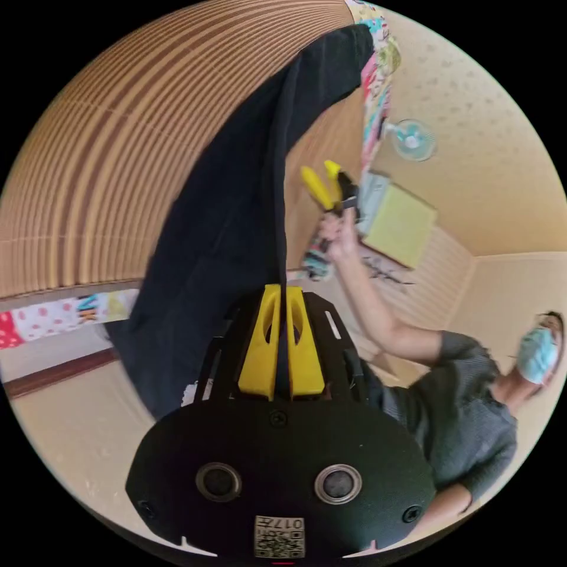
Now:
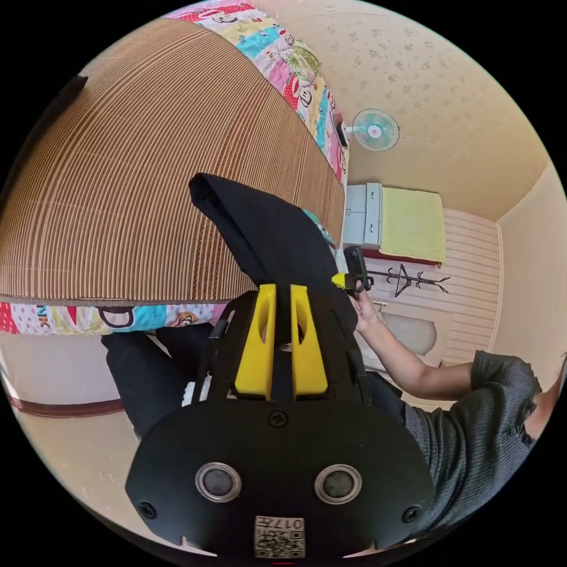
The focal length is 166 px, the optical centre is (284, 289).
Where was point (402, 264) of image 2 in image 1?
[378, 257]
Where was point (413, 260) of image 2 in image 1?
[388, 258]
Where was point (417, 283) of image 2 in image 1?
[384, 278]
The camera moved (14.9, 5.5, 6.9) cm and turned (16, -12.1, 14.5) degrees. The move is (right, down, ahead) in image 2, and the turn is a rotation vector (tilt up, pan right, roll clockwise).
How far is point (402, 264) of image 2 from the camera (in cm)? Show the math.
Same point in image 1: (378, 257)
Lens distortion: too large to triangulate
Depth ≈ 181.9 cm
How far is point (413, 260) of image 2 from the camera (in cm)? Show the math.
Same point in image 1: (388, 258)
Lens distortion: too large to triangulate
Depth ≈ 170.8 cm
